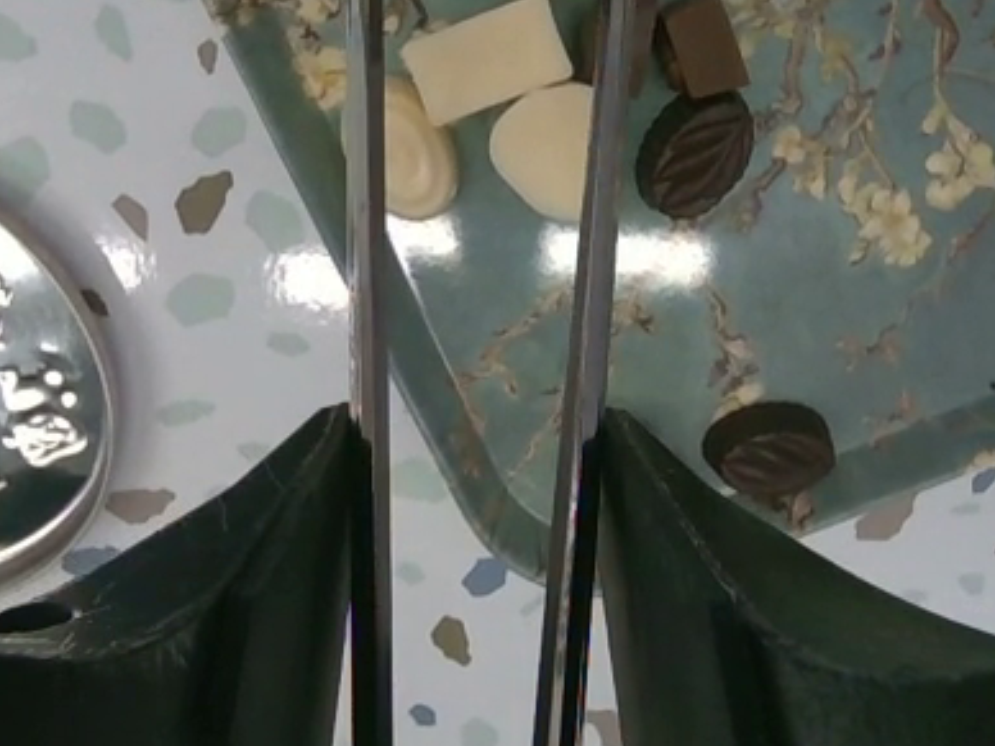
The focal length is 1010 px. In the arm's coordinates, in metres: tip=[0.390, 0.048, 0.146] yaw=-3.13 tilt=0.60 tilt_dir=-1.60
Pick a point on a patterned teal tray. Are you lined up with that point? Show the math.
Patterned teal tray: pixel (978, 193)
Spot straight below the gripper: (466, 249)
Offset right in the picture ≈ 0.138 m
Offset up in the picture ≈ 0.015 m
Picture right, in the arm's axes = (cos(yaw), sin(yaw)) = (cos(-3.13), sin(-3.13)) = (-1.000, -0.012)
Picture up, in the arm's axes = (-sin(yaw), cos(yaw)) = (0.012, -1.000)
Move = offset right · picture right + offset up · picture up = 0.138 · (-1.000, -0.012) + 0.015 · (0.012, -1.000) = (-0.138, -0.017) m
Target = tip + move = (0.390, 0.048) + (-0.138, -0.017) = (0.252, 0.031) m
Distance to move = √((-0.138)² + (-0.017)²) = 0.139 m
Lined up (within 0.02 m)? 0.139 ≥ 0.02, so no
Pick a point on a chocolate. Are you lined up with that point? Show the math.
Chocolate: pixel (491, 65)
Spot straight below the gripper: (466, 249)
Offset right in the picture ≈ 0.006 m
Offset up in the picture ≈ 0.049 m
Picture right, in the arm's axes = (cos(yaw), sin(yaw)) = (cos(-3.13), sin(-3.13)) = (-1.000, -0.012)
Picture up, in the arm's axes = (-sin(yaw), cos(yaw)) = (0.012, -1.000)
Move = offset right · picture right + offset up · picture up = 0.006 · (-1.000, -0.012) + 0.049 · (0.012, -1.000) = (-0.005, -0.049) m
Target = tip + move = (0.390, 0.048) + (-0.005, -0.049) = (0.385, -0.001) m
Distance to move = √((-0.005)² + (-0.049)²) = 0.049 m
Lined up (within 0.02 m)? 0.049 ≥ 0.02, so no
